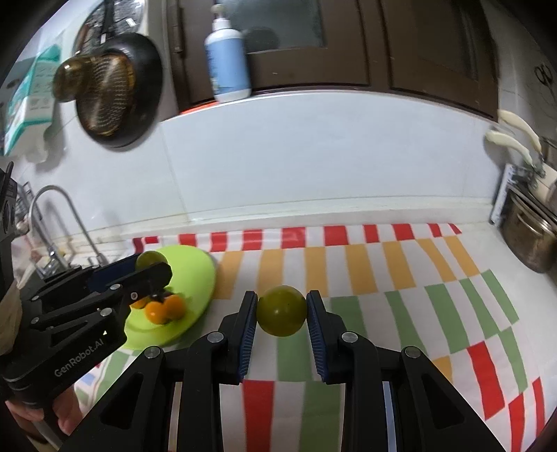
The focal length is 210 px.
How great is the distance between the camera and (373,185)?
34.6 centimetres

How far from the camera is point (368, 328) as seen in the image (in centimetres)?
22.8

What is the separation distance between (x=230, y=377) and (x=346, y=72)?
0.429 metres

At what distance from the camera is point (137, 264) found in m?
0.139

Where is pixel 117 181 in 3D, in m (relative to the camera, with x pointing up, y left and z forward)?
(0.121, 0.342, 0.340)

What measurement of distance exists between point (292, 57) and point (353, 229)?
0.331m

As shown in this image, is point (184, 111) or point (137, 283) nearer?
point (137, 283)

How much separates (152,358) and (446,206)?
494mm

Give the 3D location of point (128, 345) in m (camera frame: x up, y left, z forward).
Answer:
(-0.143, 0.207, 0.209)

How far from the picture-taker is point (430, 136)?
27.7 centimetres

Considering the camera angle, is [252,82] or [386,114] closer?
[386,114]

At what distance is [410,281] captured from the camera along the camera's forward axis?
273mm

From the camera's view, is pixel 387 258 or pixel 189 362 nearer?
pixel 189 362

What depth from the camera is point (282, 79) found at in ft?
0.977

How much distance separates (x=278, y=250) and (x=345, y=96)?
27.4 cm

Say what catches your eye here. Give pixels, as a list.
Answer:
- faucet (76, 216)

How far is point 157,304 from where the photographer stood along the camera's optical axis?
9.81 inches

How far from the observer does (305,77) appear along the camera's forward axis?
294mm
